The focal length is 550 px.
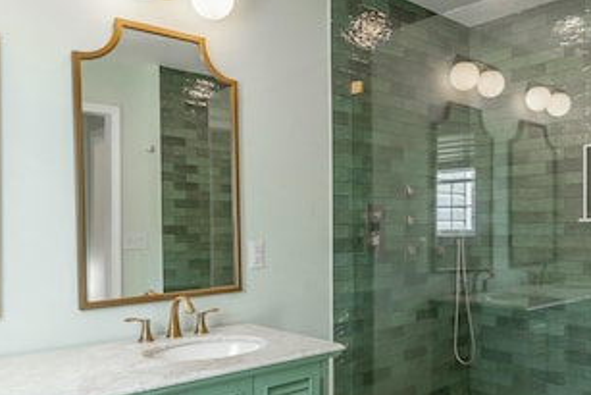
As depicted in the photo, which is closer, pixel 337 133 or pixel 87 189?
pixel 87 189

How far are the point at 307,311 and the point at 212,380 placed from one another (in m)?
1.03

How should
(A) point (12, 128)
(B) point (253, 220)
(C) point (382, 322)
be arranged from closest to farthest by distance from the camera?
(A) point (12, 128) → (B) point (253, 220) → (C) point (382, 322)

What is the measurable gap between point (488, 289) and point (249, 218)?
50.2 inches

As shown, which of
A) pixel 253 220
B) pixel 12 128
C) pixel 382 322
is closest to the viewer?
pixel 12 128

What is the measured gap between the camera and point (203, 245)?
215 centimetres

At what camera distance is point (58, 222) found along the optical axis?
5.99ft

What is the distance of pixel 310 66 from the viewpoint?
2.58 m

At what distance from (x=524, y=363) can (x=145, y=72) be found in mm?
2140

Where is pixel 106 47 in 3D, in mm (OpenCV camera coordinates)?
(-625, -497, 1959)

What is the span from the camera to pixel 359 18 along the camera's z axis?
9.17 ft

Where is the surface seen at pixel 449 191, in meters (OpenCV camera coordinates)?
(0.78, -0.02, 2.74)

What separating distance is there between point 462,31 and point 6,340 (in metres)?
2.34

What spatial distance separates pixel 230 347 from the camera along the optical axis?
1983 millimetres

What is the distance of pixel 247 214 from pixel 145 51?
72 centimetres

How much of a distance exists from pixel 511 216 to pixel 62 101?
77.7 inches

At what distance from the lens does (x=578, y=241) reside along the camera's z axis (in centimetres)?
237

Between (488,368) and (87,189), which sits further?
(488,368)

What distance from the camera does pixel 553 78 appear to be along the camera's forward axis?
2.38 m

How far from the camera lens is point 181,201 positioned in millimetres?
2095

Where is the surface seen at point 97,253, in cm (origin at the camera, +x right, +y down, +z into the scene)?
(-65, 19, 189)

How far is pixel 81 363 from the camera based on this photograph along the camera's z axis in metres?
1.59

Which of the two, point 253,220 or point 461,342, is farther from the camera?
point 461,342
